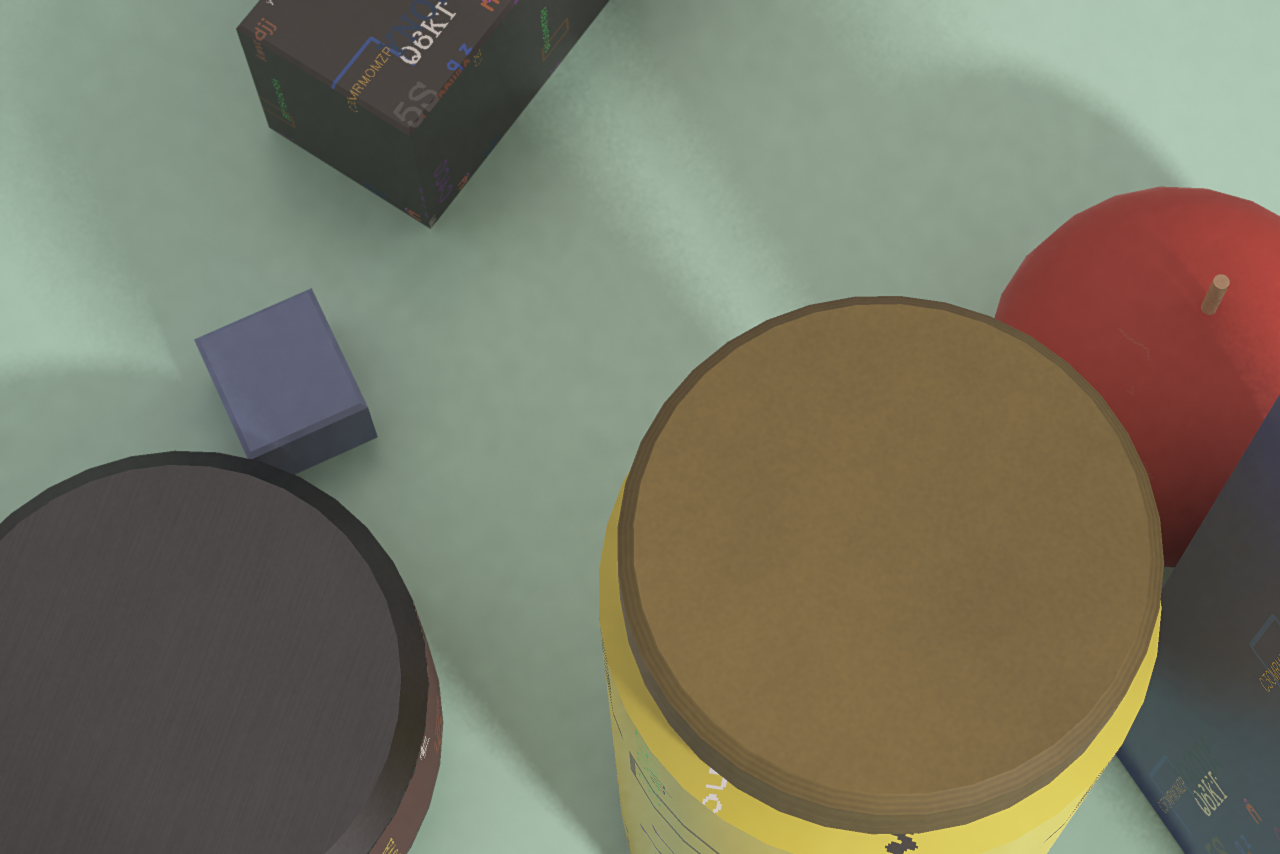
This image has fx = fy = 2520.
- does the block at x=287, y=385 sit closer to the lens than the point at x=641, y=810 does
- No
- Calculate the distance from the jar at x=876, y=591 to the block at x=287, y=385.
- About 17cm apart.
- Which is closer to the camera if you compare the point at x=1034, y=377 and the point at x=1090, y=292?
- The point at x=1034, y=377, by the look of it.
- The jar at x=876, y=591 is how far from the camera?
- Close to 30cm.
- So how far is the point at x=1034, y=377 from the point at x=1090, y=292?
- About 10cm, straight-line.
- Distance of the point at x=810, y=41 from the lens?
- 49cm from the camera.
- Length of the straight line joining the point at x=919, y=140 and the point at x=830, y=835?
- I'd say 20cm.
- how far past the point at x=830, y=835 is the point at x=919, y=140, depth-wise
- Looks like 17cm.
